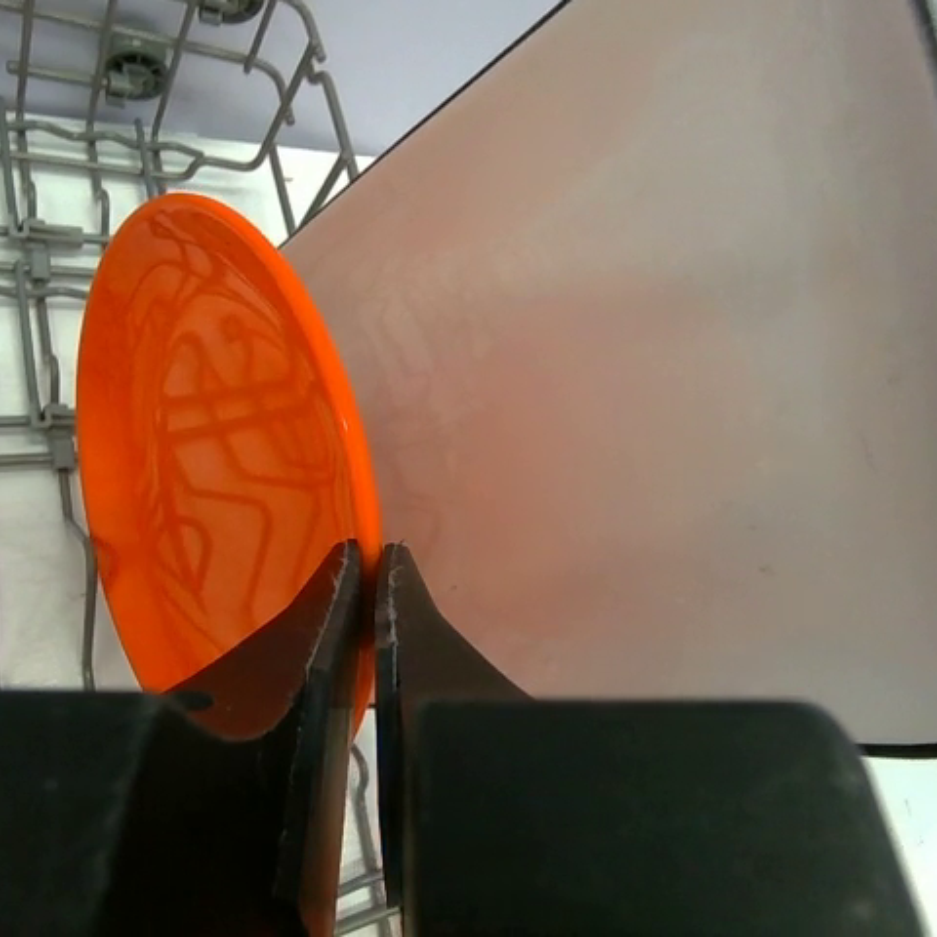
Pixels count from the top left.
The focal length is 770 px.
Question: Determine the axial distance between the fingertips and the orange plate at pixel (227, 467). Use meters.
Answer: Around 0.045 meters

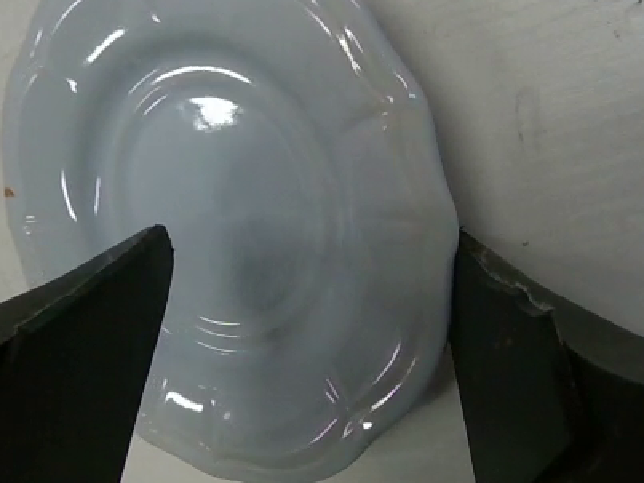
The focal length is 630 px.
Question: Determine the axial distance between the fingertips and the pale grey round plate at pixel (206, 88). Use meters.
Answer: Around 0.040 meters

